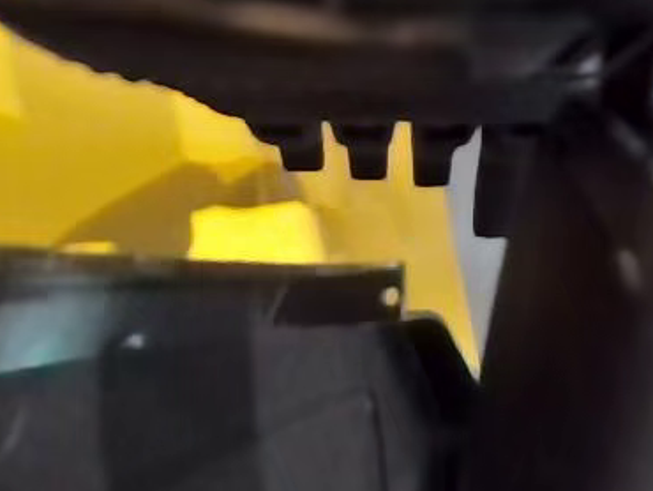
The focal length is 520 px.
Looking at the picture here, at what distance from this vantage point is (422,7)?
1.85 inches

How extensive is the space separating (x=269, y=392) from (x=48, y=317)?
0.141 feet

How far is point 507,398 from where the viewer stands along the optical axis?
0.226 feet

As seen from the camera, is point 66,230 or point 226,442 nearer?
point 226,442

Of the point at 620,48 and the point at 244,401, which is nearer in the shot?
the point at 620,48

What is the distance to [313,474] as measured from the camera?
111mm

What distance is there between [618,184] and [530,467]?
37 millimetres

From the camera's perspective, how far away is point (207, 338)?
0.098m

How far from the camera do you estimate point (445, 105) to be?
69 millimetres

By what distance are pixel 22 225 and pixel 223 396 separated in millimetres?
66

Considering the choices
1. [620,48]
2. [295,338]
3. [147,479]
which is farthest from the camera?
[295,338]

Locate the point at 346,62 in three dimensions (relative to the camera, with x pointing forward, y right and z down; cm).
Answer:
(5.7, 0.2, -2.0)

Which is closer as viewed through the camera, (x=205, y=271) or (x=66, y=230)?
(x=205, y=271)

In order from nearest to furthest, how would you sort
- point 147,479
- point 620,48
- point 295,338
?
point 620,48, point 147,479, point 295,338

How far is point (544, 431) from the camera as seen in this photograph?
0.060 meters

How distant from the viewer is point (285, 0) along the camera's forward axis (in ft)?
0.161

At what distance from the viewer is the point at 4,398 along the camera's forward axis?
0.073 meters

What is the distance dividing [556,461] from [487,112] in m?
0.046

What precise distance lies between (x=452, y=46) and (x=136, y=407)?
70 millimetres

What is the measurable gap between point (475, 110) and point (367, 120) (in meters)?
0.019

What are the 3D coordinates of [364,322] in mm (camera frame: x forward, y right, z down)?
(130, 10, 19)

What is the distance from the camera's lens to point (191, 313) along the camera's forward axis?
3.77 inches

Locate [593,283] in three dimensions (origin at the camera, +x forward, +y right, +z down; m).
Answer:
(0.050, 0.027, 0.004)
